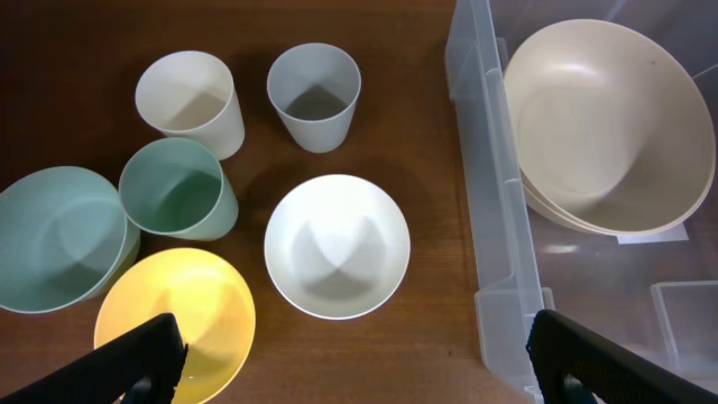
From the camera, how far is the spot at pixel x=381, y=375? 12.4 in
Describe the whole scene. Several plain cups and bowls sit on a brown wooden surface. To the right is a translucent plastic bin with more dishware inside, and two black gripper fingers reach in from the bottom corners.
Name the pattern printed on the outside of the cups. No pattern; they're plain.
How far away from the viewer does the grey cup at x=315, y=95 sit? 14.5 in
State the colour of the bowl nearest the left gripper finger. Yellow.
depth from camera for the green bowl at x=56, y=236 13.1 in
